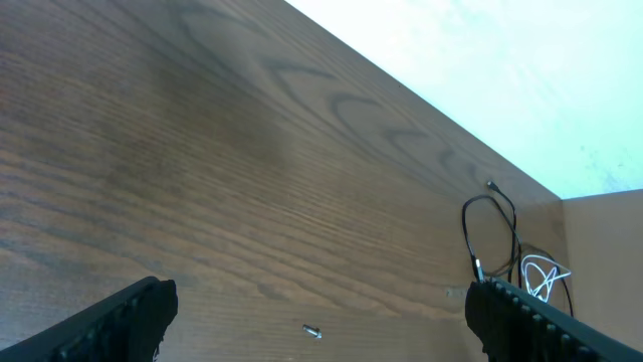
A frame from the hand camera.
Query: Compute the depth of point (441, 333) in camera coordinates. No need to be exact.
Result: 18 inches.
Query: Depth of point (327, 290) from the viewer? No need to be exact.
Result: 14 inches.
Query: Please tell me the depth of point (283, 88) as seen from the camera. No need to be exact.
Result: 15 inches.
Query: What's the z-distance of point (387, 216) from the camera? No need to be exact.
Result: 18 inches.
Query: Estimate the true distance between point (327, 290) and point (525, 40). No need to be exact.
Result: 16 inches.
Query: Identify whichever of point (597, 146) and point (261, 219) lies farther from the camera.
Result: Point (597, 146).
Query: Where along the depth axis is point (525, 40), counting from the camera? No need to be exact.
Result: 17 inches.
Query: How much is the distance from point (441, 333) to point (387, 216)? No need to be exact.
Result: 7 inches.
